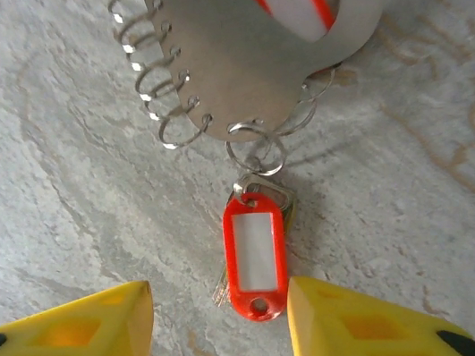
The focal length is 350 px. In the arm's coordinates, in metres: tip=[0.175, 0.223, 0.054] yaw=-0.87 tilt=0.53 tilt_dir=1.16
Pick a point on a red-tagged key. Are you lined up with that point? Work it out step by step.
Red-tagged key: pixel (256, 262)
Going straight down, the gripper lands at: (245, 261)
Error right in the picture ~ 0.004 m
Error up in the picture ~ -0.001 m
Picture right, in the arm's axes = (cos(yaw), sin(yaw)) = (cos(-0.87), sin(-0.87)) = (0.645, -0.764)
Picture up, in the arm's axes = (-sin(yaw), cos(yaw)) = (0.764, 0.645)
Move = error right * picture right + error up * picture up = 0.004 * (0.645, -0.764) + (-0.001) * (0.764, 0.645) = (0.002, -0.004) m
Target = tip + move = (0.175, 0.223) + (0.002, -0.004) = (0.177, 0.219) m
Distance to move = sqrt(0.002**2 + (-0.004)**2) = 0.004 m
Lined up (within 0.02 m)? 0.004 < 0.02, so yes
